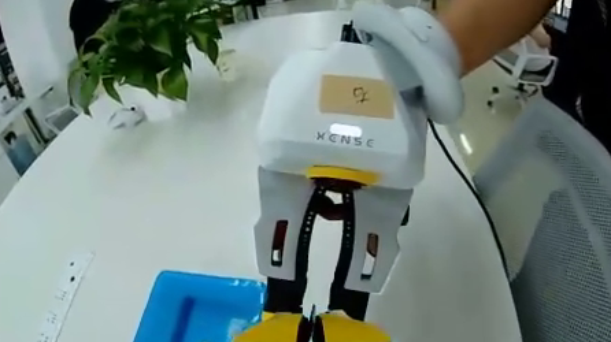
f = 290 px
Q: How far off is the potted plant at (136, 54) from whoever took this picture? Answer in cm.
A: 46.2 centimetres.
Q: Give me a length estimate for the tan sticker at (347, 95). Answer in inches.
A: 1.0 inches.
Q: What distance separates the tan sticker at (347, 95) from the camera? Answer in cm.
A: 9.4 centimetres.
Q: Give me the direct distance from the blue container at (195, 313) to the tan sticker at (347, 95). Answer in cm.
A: 28.8 centimetres.
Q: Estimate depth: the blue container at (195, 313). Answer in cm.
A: 27.9 centimetres.
